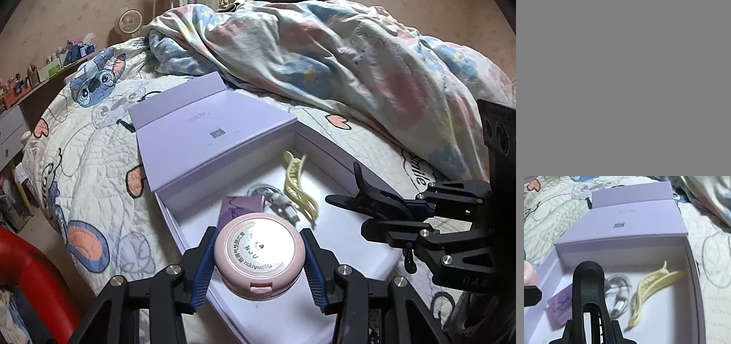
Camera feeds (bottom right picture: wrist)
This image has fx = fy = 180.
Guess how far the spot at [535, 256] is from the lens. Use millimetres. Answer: ~348 millimetres
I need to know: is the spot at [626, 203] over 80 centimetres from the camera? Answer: No
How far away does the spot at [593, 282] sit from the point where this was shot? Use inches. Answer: ~4.6 inches
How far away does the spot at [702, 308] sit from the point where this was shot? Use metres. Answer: ~0.156 metres
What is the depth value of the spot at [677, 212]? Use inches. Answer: ~13.0 inches
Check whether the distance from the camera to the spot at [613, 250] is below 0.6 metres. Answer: Yes
